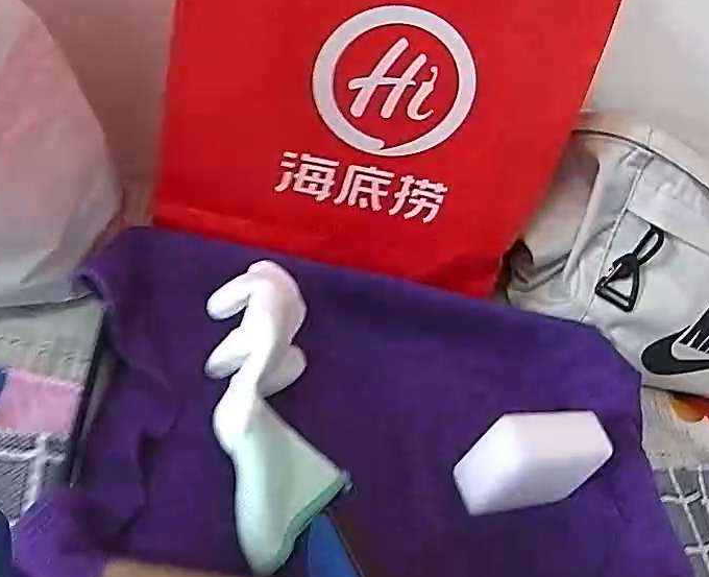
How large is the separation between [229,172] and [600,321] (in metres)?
0.274

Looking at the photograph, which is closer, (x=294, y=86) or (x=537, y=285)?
(x=294, y=86)

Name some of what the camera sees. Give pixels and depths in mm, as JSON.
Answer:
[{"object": "grey Nike bag", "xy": [681, 288], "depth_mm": 427}, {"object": "white sponge block", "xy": [534, 460], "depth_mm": 308}, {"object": "purple towel", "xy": [390, 424], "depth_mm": 351}, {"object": "green cuff", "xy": [279, 497], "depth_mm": 271}, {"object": "red paper bag", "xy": [379, 48], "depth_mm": 306}]

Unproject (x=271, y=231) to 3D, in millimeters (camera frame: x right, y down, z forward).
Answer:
(-48, -33, 372)

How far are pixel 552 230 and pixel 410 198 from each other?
0.125 m

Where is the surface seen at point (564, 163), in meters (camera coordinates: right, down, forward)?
(0.151, -0.087, 0.428)

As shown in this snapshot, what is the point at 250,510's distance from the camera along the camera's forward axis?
260mm

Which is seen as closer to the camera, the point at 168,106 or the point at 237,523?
the point at 237,523

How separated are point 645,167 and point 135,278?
336 millimetres

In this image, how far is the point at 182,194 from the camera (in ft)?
1.158

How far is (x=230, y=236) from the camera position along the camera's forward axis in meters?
0.373

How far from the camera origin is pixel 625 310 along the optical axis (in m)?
0.429

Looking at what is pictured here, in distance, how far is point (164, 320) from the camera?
1.106 feet

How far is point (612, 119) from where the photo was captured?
1.298 feet

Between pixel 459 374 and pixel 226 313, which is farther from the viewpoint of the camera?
pixel 459 374

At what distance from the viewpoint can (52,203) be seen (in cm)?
29.3

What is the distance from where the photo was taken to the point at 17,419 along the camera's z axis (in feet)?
0.895

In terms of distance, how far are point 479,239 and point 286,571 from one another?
9.01 inches
